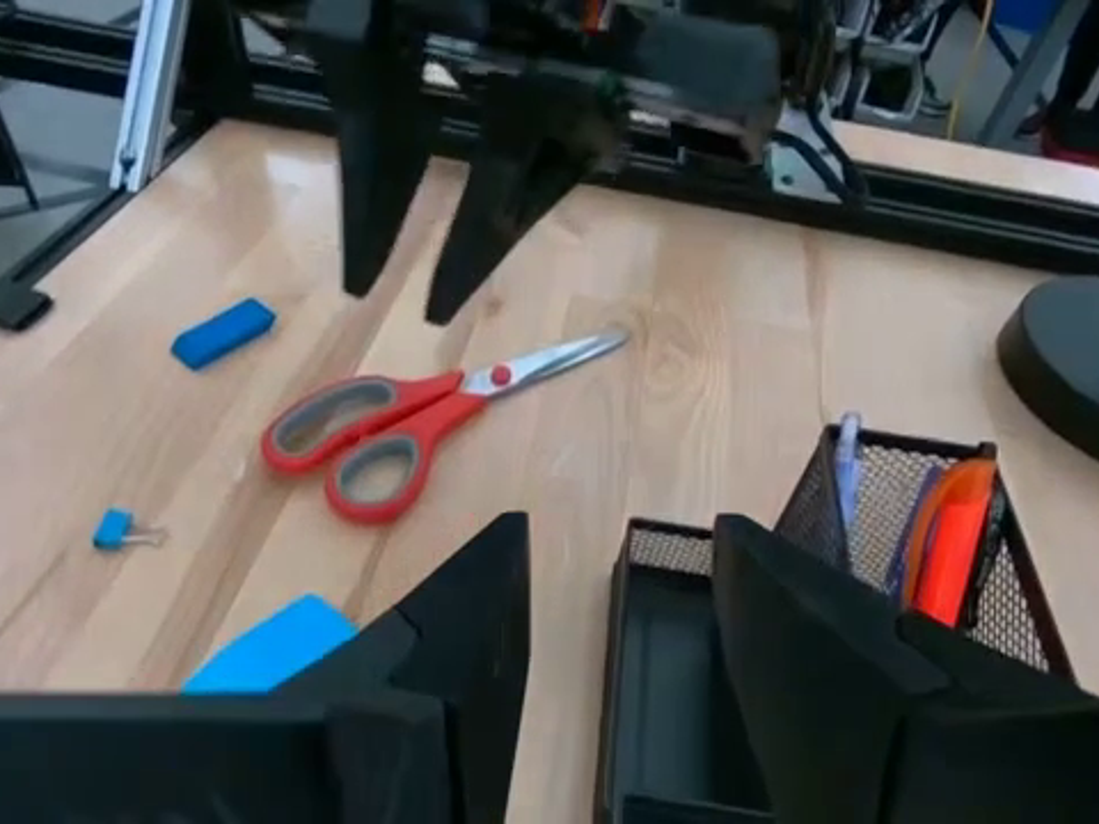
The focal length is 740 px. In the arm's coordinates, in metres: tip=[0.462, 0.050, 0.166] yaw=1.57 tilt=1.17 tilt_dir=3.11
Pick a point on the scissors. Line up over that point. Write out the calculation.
Scissors: pixel (410, 413)
Spot straight below the gripper: below the image
Offset right in the image ~ -0.060 m
Offset up in the image ~ 0.183 m
Image right, in the arm's axes = (cos(yaw), sin(yaw)) = (cos(1.57), sin(1.57)) = (0.001, 1.000)
Image up, in the arm's axes = (-sin(yaw), cos(yaw)) = (-1.000, 0.001)
Move = offset right * image right + offset up * image up = -0.060 * (0.001, 1.000) + 0.183 * (-1.000, 0.001) = (-0.183, -0.060) m
Goal = tip + move = (0.462, 0.050) + (-0.183, -0.060) = (0.279, -0.010) m
Distance to move = sqrt((-0.183)**2 + (-0.060)**2) = 0.193 m
Already lined up (within 0.02 m)? 0.193 >= 0.02, so no
